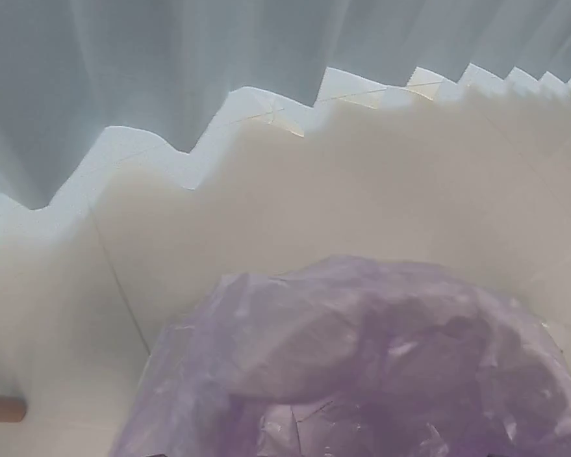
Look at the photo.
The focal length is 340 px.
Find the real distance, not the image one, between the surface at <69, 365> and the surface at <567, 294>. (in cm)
It comes to 73.5cm.

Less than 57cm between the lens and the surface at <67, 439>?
Yes.

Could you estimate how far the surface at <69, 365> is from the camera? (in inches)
The surface at <69, 365> sits about 12.2in away.

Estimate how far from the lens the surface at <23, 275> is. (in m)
0.353m, roughly.

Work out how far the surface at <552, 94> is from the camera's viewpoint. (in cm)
About 85.3cm from the camera.

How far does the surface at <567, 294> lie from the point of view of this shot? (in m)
It's 0.455m away.

